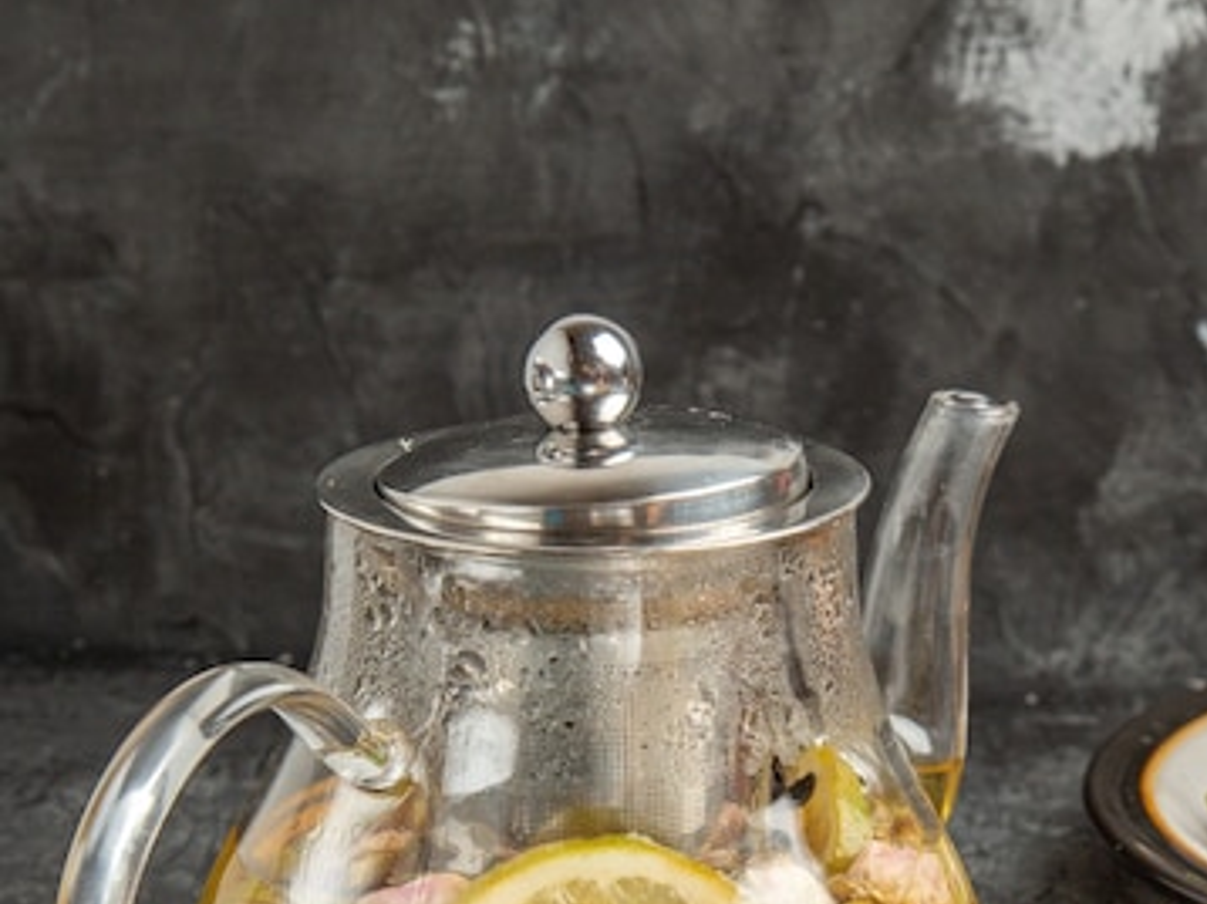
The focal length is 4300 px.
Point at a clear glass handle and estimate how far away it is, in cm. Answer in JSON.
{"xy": [129, 858], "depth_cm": 65.0}
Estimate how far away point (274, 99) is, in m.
0.95
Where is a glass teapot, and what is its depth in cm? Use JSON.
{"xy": [568, 817], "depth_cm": 67.4}
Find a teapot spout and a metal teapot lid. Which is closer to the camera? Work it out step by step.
Teapot spout: at (932, 581), depth ≈ 75.8 cm
Metal teapot lid: at (591, 467), depth ≈ 67.6 cm
Compare the depths: 67.6 < 75.8
Closer: metal teapot lid
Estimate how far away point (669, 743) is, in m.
0.68
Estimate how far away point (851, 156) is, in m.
0.95
